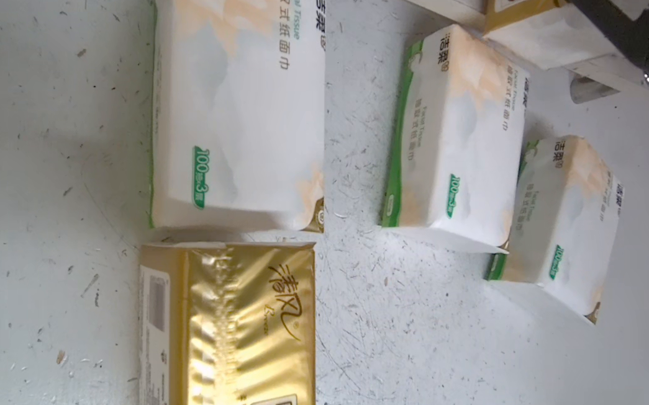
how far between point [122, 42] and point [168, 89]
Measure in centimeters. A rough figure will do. 6 cm.
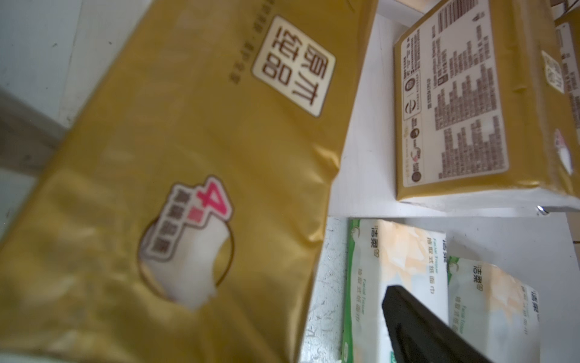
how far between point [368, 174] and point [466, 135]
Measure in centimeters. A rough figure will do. 7 cm.
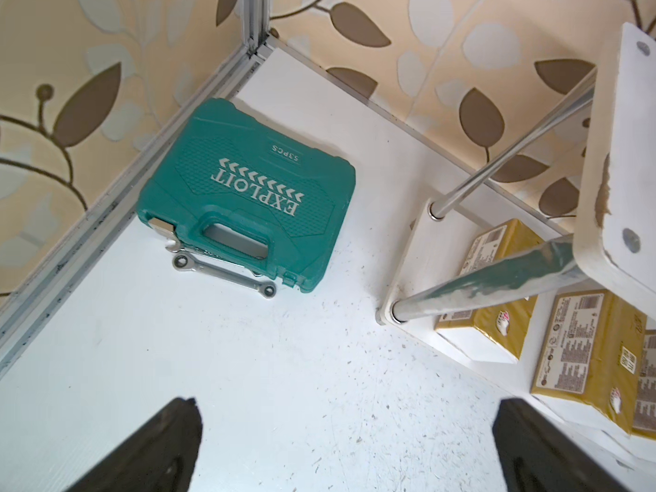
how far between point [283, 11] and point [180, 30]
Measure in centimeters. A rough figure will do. 20 cm.
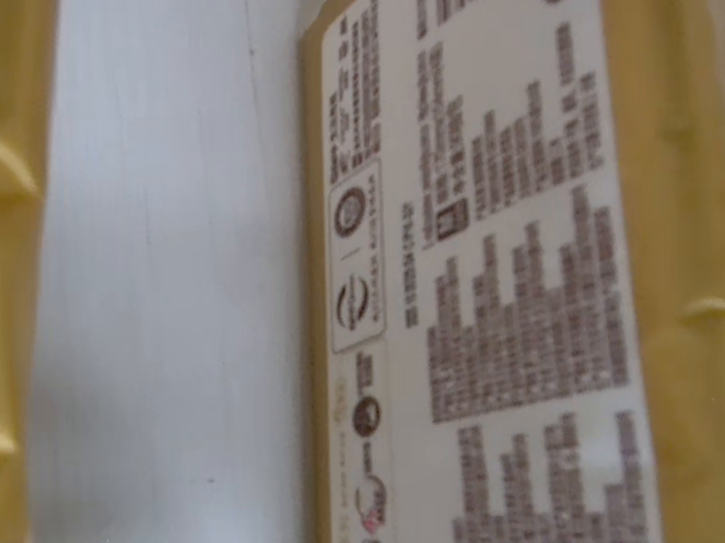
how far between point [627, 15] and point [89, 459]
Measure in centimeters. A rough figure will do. 12 cm.
